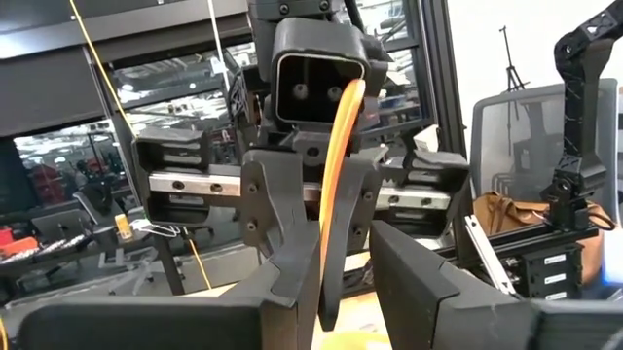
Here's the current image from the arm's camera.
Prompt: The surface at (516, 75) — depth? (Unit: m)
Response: Approximately 3.167 m

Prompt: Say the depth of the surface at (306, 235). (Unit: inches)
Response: Approximately 3.6 in

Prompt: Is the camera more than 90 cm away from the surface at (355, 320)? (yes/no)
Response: No

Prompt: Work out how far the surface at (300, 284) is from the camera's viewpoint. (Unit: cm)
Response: Approximately 6.2 cm

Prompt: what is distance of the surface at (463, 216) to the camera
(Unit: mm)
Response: Approximately 620 mm

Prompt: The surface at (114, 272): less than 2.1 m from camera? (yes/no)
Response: No

